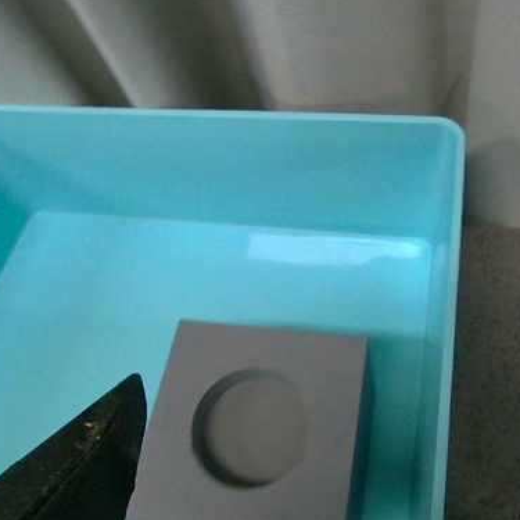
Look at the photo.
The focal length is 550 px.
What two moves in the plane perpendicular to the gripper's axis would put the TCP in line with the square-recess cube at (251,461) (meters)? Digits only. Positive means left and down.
0.035, 0.117
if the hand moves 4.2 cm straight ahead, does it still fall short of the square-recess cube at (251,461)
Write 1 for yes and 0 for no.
1
